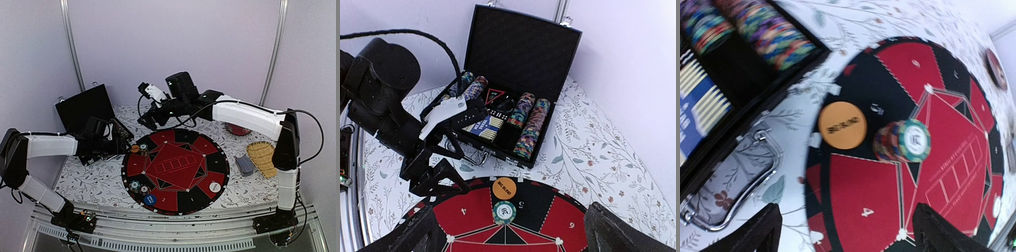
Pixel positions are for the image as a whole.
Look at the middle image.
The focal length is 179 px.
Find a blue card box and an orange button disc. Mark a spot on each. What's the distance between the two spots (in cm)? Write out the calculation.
Blue card box: at (484, 127), depth ≈ 40.8 cm
Orange button disc: at (504, 188), depth ≈ 34.7 cm
Gap across the image ≈ 13.1 cm
Depth gap = 40.8 - 34.7 = 6.1 cm
Total distance = sqrt(gap across the image^2 + depth gap^2) = sqrt(13.1^2 + 6.1^2) = 14.5 cm
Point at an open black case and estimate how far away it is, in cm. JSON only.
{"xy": [513, 105], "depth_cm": 47.8}
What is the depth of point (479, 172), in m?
0.371
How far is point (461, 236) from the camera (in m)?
0.282
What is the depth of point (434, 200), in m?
0.317
